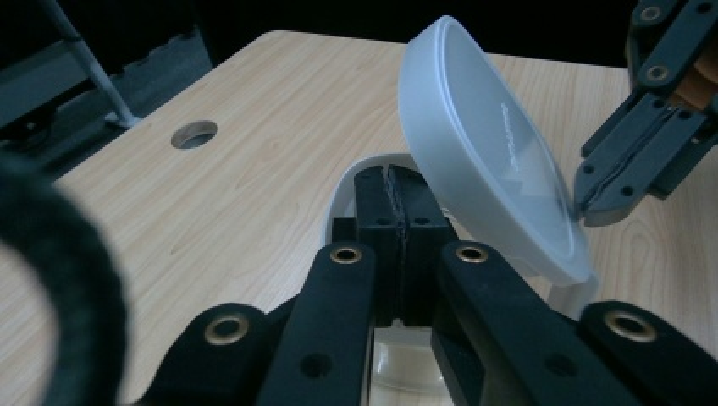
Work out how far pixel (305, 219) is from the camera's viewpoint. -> Looking through the camera, pixel (305, 219) is about 290 mm away.
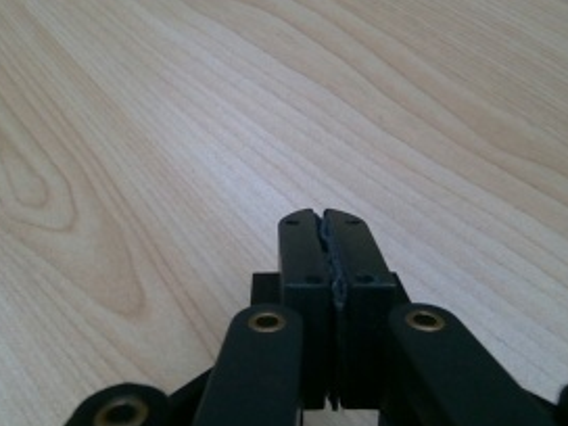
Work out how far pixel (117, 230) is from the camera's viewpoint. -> Looking through the camera, pixel (117, 230) is about 138 mm away.
